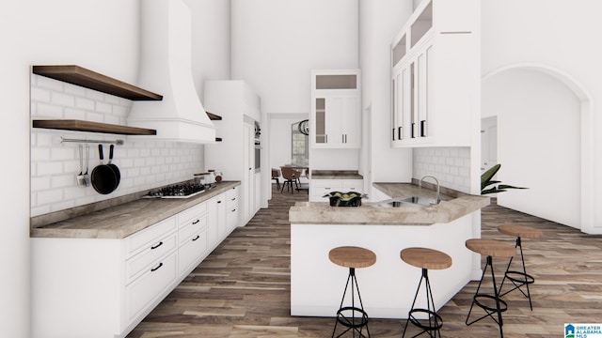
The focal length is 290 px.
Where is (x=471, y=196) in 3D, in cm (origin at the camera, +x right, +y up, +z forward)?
(166, -27, 286)

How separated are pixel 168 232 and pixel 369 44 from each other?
410 centimetres

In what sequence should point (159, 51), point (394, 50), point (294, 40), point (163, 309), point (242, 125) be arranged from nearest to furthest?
point (163, 309), point (159, 51), point (394, 50), point (242, 125), point (294, 40)

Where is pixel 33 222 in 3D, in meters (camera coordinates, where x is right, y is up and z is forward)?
(-1.83, -0.37, 2.01)

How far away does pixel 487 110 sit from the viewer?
732 cm

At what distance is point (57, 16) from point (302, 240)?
2.55 meters

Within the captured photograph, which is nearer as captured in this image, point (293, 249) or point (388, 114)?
point (293, 249)

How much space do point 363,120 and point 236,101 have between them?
97.7 inches

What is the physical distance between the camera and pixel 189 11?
361 cm

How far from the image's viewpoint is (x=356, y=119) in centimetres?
602

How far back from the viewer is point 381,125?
4.41 metres

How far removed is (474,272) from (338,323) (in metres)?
1.72

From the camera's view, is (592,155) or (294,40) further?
(294,40)

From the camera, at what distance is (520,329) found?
2.28 metres

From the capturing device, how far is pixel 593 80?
461 centimetres

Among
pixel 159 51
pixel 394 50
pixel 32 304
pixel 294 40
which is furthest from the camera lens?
pixel 294 40

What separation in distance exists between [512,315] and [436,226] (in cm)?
100

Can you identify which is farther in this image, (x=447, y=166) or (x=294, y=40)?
(x=294, y=40)

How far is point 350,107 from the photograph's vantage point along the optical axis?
6008mm

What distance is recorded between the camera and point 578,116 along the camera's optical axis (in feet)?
16.1

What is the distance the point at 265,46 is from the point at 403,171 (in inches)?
165

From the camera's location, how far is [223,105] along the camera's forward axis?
17.1 ft

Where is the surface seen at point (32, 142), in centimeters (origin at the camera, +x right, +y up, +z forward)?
(-184, 18, 202)
